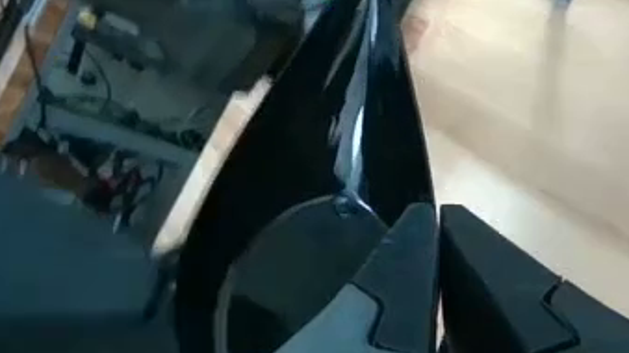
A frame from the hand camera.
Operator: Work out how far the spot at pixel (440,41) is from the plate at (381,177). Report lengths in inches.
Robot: 15.4 in
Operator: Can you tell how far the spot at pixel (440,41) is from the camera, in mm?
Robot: 491 mm
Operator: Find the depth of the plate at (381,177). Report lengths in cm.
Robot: 12.9 cm
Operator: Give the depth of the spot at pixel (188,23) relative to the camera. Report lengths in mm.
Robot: 448 mm
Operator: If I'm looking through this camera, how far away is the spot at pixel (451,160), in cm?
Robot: 45.4 cm
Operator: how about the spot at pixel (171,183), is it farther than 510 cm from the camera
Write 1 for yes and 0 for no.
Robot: 0
